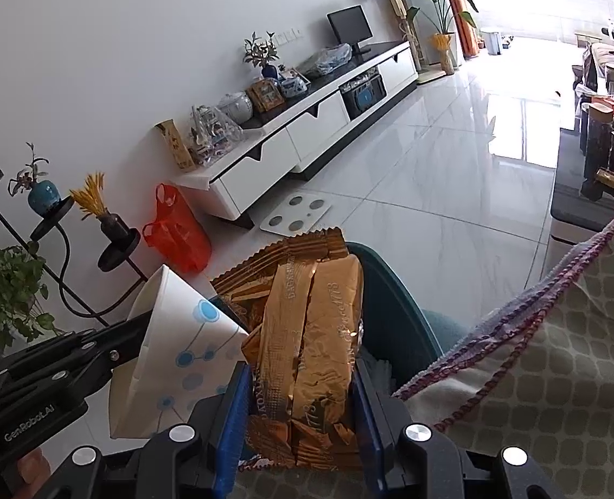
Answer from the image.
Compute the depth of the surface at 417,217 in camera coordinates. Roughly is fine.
about 1.3 meters
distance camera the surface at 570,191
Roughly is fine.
about 0.6 meters
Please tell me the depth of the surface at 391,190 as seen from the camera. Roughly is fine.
about 1.5 meters
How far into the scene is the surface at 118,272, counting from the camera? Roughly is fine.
about 1.5 meters
